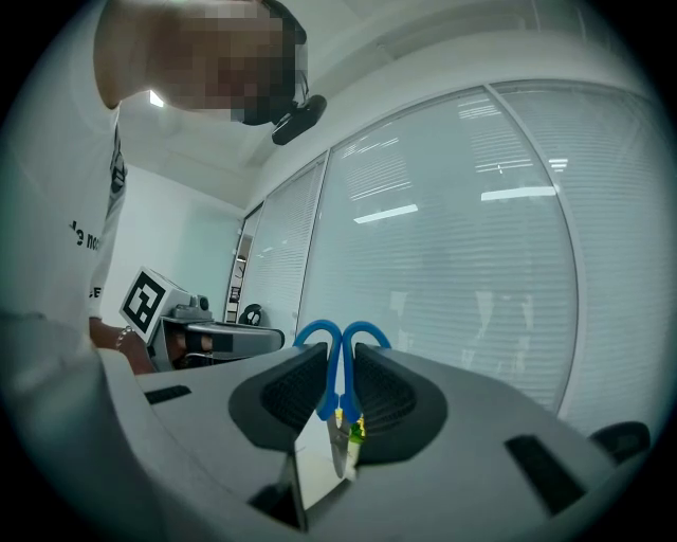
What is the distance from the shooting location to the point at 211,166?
1.79m

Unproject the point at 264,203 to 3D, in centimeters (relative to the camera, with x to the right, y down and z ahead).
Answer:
(-83.0, -72.0, 160.0)

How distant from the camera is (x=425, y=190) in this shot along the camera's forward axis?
503 millimetres

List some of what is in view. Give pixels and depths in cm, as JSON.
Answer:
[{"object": "blue scissors", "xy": [339, 344], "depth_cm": 10.7}]

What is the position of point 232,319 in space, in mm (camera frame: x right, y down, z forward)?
(-1613, 743, 2074)

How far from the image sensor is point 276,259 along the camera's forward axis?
108.9 cm

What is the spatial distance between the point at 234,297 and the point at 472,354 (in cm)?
261.2

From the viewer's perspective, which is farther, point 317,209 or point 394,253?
point 317,209

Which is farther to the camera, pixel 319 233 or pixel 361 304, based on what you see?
pixel 319 233

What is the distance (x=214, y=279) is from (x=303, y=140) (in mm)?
2095

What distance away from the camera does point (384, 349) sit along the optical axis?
3.55 inches

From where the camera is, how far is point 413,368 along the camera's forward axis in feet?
0.22

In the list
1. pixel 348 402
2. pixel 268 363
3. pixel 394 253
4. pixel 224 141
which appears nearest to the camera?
pixel 268 363

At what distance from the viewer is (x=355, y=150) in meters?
0.81

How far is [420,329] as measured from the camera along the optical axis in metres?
0.44

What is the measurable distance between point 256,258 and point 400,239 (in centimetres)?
128.2

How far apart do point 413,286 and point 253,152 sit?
110.33 inches

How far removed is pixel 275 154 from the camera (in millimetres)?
1923
